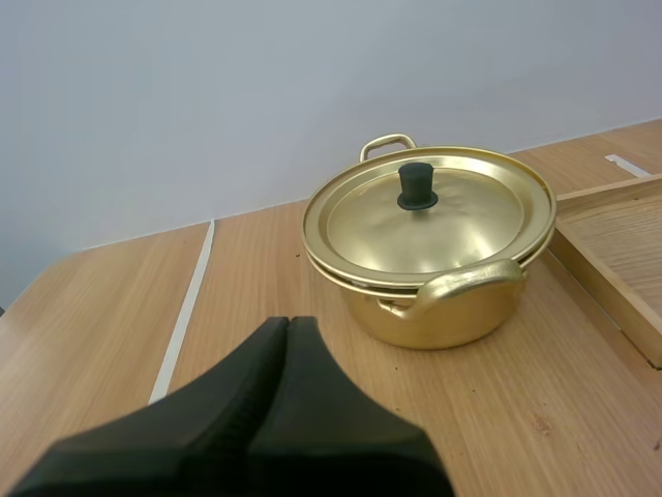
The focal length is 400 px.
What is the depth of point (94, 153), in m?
0.45
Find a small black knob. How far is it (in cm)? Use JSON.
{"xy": [417, 197], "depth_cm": 27.4}
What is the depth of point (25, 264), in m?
0.52
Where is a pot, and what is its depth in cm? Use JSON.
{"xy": [426, 235], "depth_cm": 25.3}
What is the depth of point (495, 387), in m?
0.24
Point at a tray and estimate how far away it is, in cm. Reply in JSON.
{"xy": [607, 238], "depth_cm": 32.2}
